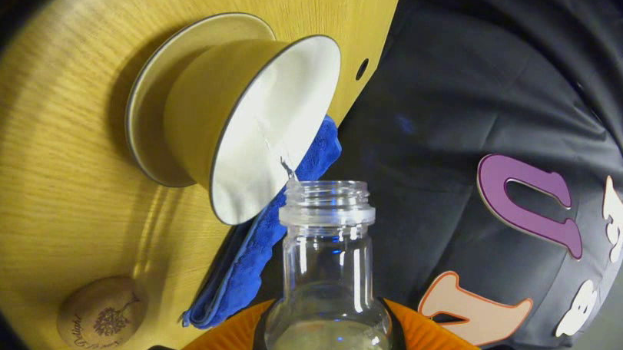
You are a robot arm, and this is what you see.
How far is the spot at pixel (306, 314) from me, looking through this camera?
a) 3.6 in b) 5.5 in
a) 3.6 in

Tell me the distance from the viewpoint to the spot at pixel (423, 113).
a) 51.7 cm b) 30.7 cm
a) 51.7 cm

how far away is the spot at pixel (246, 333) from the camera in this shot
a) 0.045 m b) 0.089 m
b) 0.089 m

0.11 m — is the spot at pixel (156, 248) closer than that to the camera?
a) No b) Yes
a) No

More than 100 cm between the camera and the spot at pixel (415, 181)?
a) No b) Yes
a) No

